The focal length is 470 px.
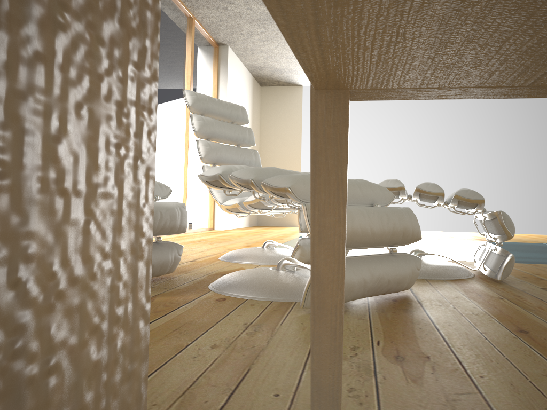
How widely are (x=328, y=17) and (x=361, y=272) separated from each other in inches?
46.4

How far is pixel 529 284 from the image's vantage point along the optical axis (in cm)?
194

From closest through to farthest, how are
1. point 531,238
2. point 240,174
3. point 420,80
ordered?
point 420,80 < point 240,174 < point 531,238

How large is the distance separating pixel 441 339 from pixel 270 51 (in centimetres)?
588

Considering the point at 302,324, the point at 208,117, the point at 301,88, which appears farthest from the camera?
the point at 301,88

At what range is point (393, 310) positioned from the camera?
1360mm

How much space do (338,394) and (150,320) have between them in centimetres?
83

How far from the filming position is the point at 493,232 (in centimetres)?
208

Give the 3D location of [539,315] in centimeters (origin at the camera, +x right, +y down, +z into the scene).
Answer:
(75, 35, 134)

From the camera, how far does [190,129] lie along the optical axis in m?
5.29

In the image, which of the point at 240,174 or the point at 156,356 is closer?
the point at 156,356

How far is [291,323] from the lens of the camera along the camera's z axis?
46.0 inches

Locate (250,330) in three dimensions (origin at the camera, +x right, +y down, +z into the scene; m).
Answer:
(-0.05, 0.32, 1.09)

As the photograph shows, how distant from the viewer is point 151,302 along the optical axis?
138 centimetres

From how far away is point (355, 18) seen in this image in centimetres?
27

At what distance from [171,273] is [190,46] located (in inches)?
155

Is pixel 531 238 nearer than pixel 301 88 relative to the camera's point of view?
Yes

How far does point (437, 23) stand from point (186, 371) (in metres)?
0.71

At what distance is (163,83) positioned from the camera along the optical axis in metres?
4.61

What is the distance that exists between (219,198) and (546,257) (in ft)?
7.59

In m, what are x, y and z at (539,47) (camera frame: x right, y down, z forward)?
(0.17, -0.09, 0.30)

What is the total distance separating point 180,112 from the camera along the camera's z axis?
5.04 m
